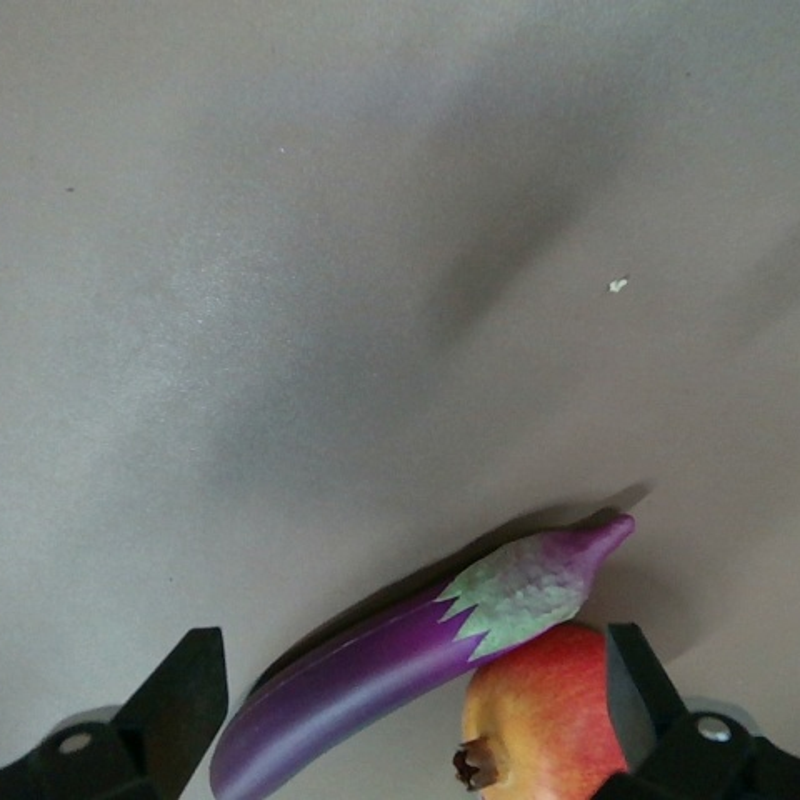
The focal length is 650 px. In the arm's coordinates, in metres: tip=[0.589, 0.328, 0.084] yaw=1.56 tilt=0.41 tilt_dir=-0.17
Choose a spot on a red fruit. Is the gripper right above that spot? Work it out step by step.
Red fruit: pixel (539, 734)
Spot straight below the gripper: (442, 448)
Error right in the picture ≈ 0.038 m
Error up in the picture ≈ -0.093 m
Picture right, in the arm's axes = (cos(yaw), sin(yaw)) = (cos(1.56), sin(1.56)) = (0.011, 1.000)
Picture up, in the arm's axes = (-sin(yaw), cos(yaw)) = (-1.000, 0.011)
Move = error right × picture right + error up × picture up = 0.038 × (0.011, 1.000) + (-0.093) × (-1.000, 0.011) = (0.093, 0.037) m
Target = tip + move = (0.589, 0.328) + (0.093, 0.037) = (0.682, 0.365) m
Length of the move = √(0.093² + 0.037²) = 0.100 m
Lined up (within 0.02 m)? 0.100 ≥ 0.02, so no
